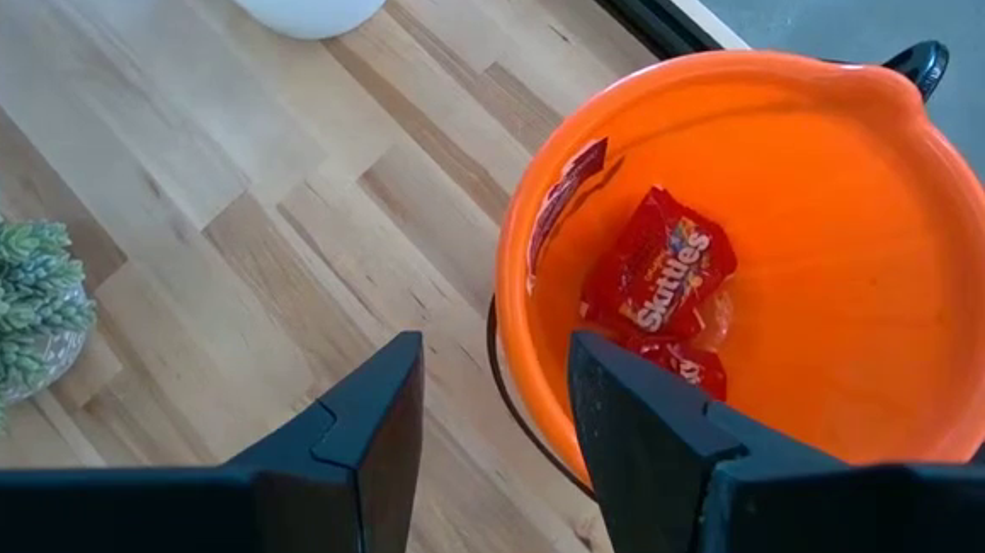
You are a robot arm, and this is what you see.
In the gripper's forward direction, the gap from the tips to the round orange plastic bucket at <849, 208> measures 117 millimetres.
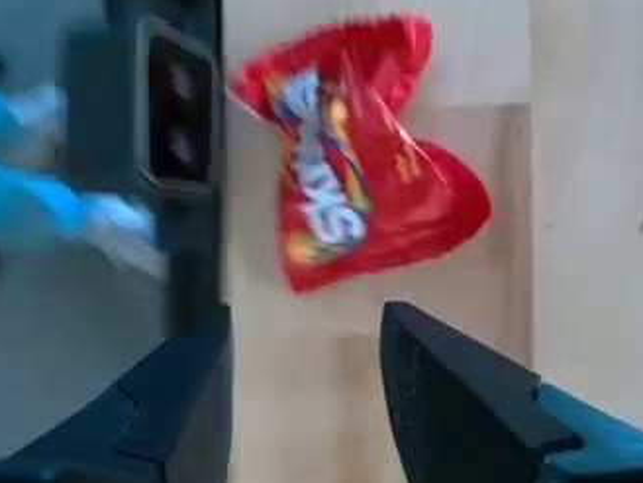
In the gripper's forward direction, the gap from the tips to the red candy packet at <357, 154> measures 76 millimetres.
